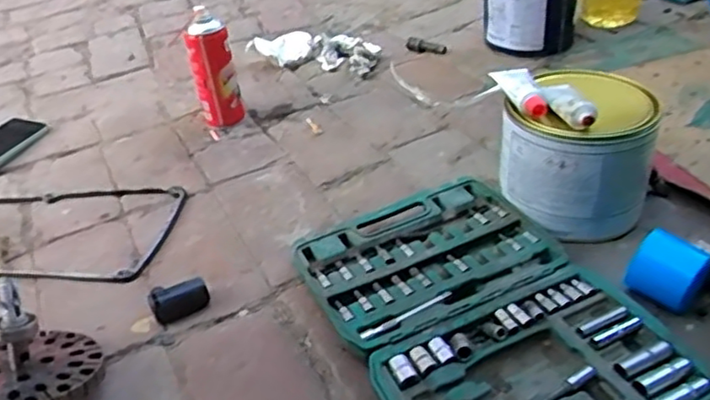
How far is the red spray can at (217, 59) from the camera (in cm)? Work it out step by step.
Endpoints: (197, 5), (227, 126)
Physical span ≈ 19.1 cm
Apparent span = √((227 - 197)² + (126 - 5)²) = 125 px
Focal length ≈ 650 px
Distance from the camera = focal length · physical span / apparent span = 650 · 19.1 / 125 = 99.3 cm
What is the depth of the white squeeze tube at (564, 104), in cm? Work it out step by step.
Endpoints: (540, 87), (589, 127)
Physical span ≈ 6.5 cm
Apparent span = √((589 - 540)² + (127 - 87)²) = 63 px
Distance from the camera = focal length · physical span / apparent span = 650 · 6.5 / 63 = 67.1 cm
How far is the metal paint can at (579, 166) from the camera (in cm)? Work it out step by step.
Endpoints: (579, 69), (579, 242)
Physical span ≈ 18.9 cm
Apparent span = 242 - 69 = 173 px
Distance from the camera = focal length · physical span / apparent span = 650 · 18.9 / 173 = 71.0 cm
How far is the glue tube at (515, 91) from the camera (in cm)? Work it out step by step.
Endpoints: (503, 70), (543, 115)
Physical span ≈ 6.6 cm
Apparent span = √((543 - 503)² + (115 - 70)²) = 60 px
Distance from the camera = focal length · physical span / apparent span = 650 · 6.6 / 60 = 71.5 cm
